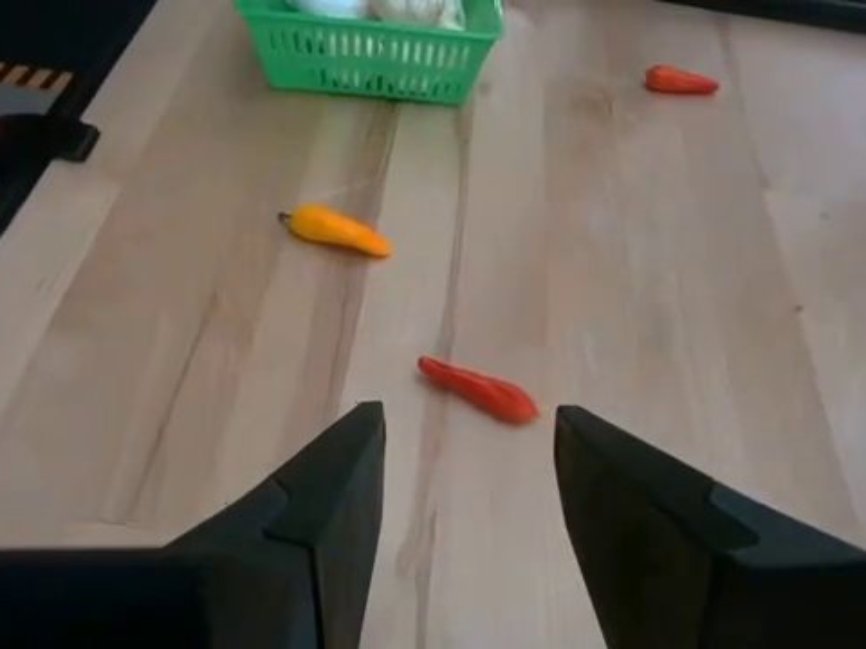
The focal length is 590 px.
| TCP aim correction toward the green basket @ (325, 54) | 0.07 meters to the left; 0.09 meters up |
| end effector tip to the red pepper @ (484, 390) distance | 0.16 meters |
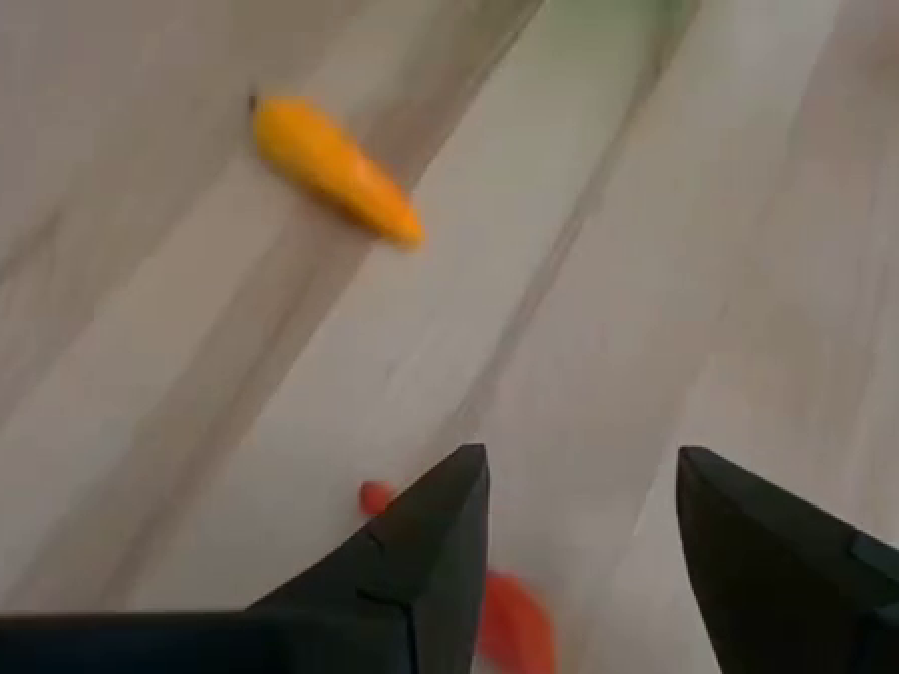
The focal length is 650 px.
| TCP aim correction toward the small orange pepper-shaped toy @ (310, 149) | 0.07 meters to the left; 0.05 meters up |
